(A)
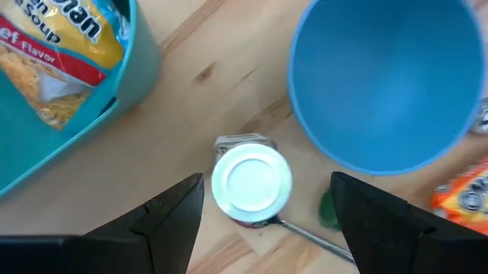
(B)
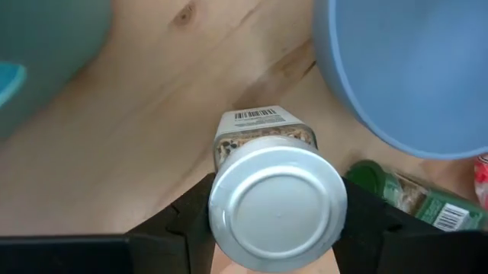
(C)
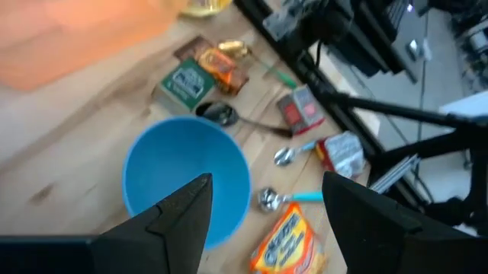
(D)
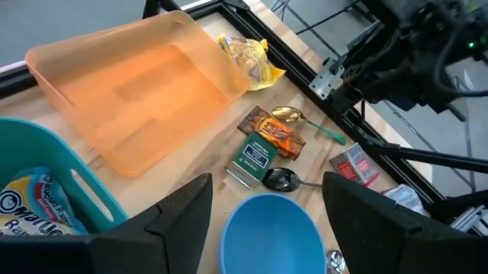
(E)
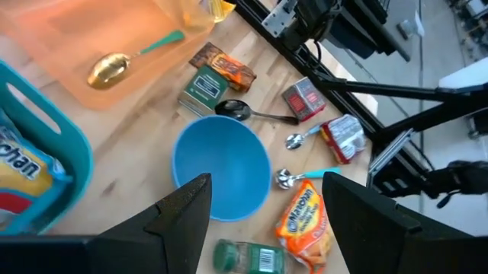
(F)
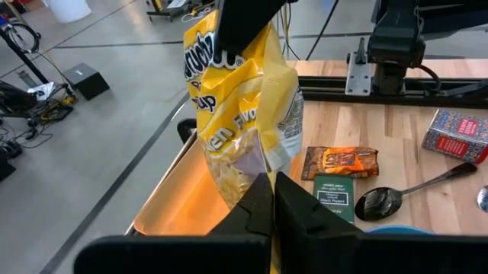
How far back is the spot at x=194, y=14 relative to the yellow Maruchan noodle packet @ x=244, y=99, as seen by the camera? 388.1 centimeters.
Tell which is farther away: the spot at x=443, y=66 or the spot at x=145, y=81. The spot at x=145, y=81.
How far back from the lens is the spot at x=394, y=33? 40.9 centimeters.
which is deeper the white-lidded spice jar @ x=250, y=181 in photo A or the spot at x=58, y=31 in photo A The spot at x=58, y=31 in photo A.
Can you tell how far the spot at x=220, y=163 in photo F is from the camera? 12.2 centimeters.
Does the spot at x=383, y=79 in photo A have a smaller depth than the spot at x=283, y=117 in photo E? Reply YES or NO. YES.
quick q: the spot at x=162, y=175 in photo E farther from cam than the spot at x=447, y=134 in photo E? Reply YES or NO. NO.
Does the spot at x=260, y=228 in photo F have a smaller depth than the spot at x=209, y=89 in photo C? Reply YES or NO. YES.
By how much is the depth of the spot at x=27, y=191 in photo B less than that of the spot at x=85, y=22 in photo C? 16.4 centimeters.
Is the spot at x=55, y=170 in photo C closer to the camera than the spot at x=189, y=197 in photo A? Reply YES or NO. NO.
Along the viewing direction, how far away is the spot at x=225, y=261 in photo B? 20.9 centimeters.
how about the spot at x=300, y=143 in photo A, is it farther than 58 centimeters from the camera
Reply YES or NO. NO.
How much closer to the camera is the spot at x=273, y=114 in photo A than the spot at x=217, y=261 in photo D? 8.8 centimeters.
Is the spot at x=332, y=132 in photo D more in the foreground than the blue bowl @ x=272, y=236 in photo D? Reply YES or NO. NO.
